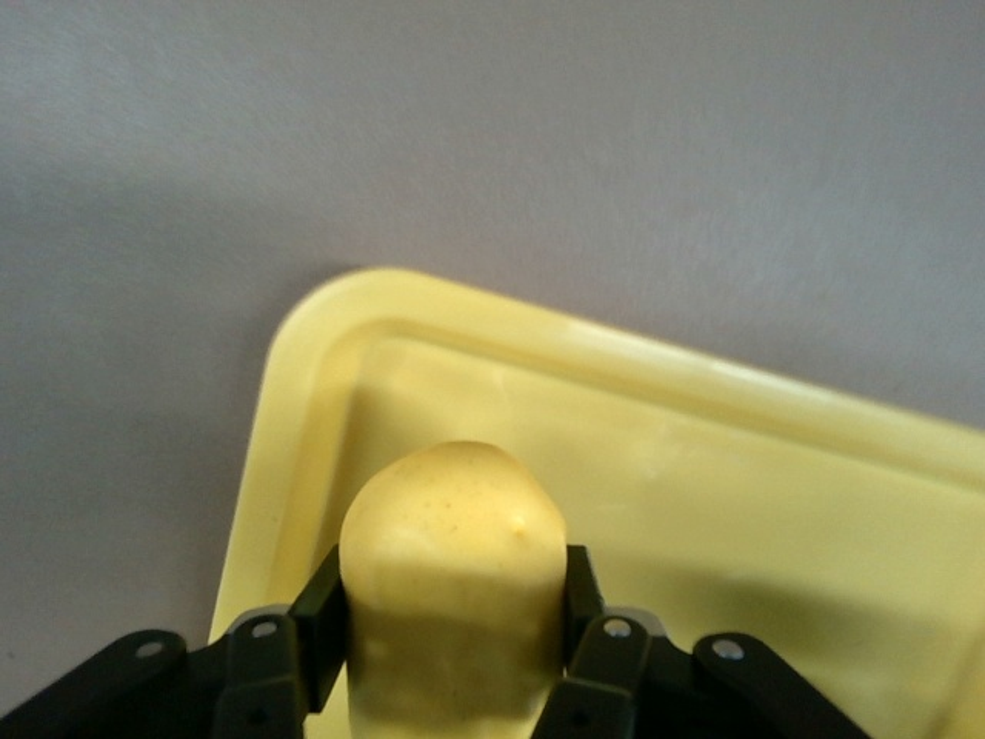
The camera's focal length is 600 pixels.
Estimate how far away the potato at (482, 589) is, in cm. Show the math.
True size ≈ 4.9 cm
Edge pixels: (347, 591), (562, 588)
Apparent size = √((562 − 347)² + (591 − 588)²) = 215 px
Depth = focal length × true size ÷ apparent size = 600 × 4.9 ÷ 215 = 13.7 cm
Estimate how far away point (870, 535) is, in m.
0.23
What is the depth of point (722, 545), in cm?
22.6
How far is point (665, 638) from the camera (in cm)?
12.1
